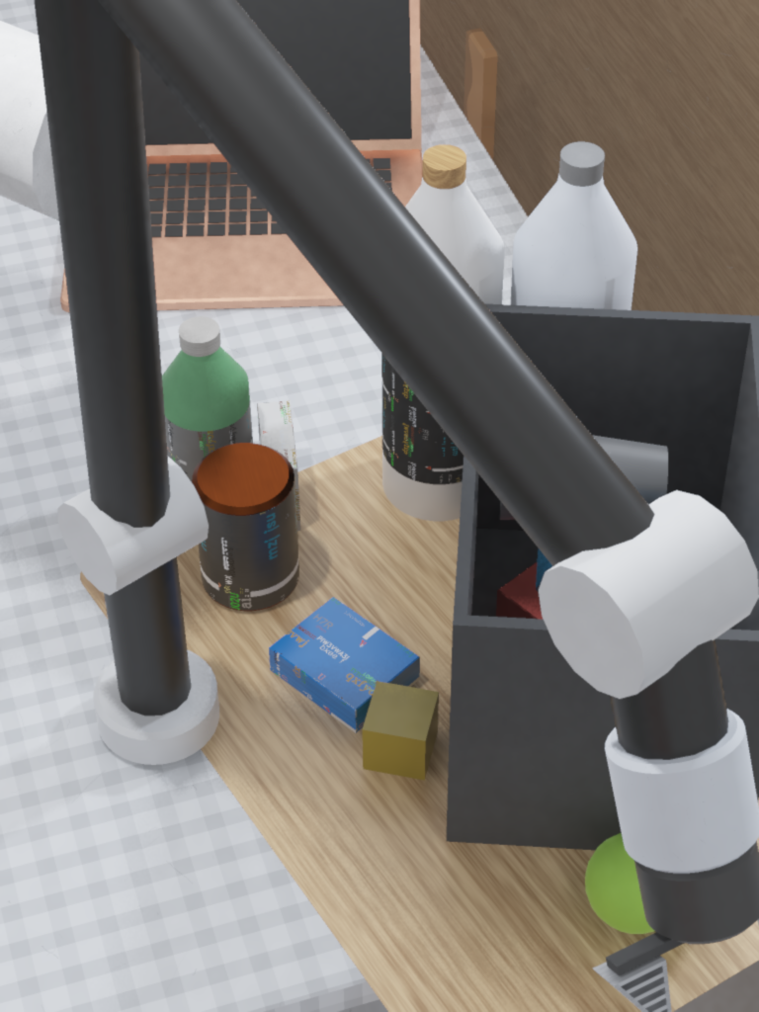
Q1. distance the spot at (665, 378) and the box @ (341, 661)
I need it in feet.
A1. 1.0ft

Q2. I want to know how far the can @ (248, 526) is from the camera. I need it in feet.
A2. 4.7ft

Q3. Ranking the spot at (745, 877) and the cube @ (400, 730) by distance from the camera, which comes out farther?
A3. The cube @ (400, 730)

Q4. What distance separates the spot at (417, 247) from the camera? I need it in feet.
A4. 3.0ft

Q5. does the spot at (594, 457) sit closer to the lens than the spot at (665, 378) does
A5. Yes

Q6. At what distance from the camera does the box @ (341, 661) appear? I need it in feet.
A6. 4.7ft

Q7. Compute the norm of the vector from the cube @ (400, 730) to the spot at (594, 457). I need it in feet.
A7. 1.7ft

